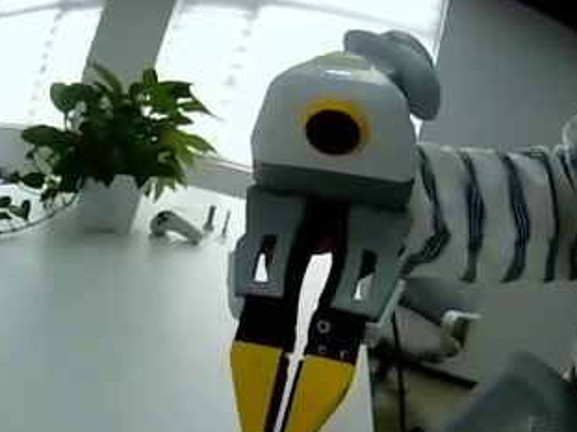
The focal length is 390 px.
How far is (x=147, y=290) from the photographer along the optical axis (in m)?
0.536

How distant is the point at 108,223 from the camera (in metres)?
0.758

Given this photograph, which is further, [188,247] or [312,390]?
[188,247]

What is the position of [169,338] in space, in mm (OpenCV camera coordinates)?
(-134, 136, 414)

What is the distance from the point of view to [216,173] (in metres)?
2.473

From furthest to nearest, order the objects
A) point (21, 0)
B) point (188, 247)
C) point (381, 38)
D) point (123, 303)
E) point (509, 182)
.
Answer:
point (21, 0), point (188, 247), point (123, 303), point (509, 182), point (381, 38)

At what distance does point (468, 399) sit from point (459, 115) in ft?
7.517

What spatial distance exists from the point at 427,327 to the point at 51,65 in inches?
133.56

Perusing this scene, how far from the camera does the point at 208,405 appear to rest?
12.37 inches

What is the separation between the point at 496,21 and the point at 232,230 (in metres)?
2.301

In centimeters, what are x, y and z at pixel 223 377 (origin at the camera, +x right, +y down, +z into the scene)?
(-6.5, 16.1, 36.8)

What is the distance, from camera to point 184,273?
653 mm

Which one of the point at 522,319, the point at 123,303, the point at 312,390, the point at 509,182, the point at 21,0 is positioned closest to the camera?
the point at 312,390

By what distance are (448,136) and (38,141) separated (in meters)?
2.176

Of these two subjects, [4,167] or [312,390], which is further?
[4,167]

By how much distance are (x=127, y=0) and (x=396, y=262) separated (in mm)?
3173

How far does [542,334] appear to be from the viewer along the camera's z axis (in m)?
2.106

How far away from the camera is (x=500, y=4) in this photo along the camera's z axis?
2.105 metres

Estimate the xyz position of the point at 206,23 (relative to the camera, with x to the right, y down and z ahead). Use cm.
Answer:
(-52.4, -137.4, 247.7)

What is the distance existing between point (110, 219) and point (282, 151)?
0.686 m

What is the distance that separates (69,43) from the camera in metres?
2.717

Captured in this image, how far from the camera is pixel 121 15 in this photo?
100.04 inches

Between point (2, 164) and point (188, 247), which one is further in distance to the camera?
point (2, 164)
